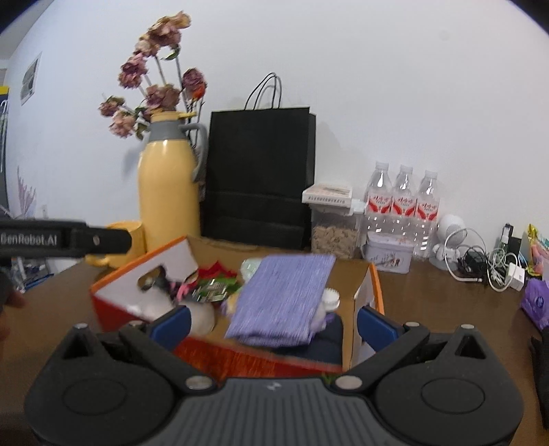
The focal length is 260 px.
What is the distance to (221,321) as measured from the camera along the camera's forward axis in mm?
331

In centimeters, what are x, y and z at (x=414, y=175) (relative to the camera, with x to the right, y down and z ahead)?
(34.7, -17.8, 55.0)

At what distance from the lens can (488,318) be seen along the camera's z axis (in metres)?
0.327

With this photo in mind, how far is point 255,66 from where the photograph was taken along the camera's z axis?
22.39 inches

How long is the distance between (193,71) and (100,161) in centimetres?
66.9

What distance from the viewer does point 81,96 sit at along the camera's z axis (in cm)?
76.7

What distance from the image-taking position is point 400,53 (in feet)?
1.470

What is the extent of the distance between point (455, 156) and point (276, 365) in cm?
63.9

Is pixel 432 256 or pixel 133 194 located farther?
pixel 133 194

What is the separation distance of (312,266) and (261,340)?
0.373 feet

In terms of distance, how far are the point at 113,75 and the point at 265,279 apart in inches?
41.11

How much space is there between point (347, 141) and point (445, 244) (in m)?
0.342

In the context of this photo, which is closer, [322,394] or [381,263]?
[322,394]

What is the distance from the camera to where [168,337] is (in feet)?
0.336

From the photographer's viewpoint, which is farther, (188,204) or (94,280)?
(188,204)

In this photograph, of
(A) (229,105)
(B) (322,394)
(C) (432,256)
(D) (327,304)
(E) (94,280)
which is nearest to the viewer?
(B) (322,394)

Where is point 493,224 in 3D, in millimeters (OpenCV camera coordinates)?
(603, -64, 508)

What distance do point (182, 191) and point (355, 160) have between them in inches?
16.38

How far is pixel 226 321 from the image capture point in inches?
13.15

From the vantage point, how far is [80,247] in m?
0.121

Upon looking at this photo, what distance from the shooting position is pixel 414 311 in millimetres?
370

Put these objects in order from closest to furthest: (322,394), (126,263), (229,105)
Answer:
(322,394)
(126,263)
(229,105)

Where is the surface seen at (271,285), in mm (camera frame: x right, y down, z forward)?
(-4, 43, 287)
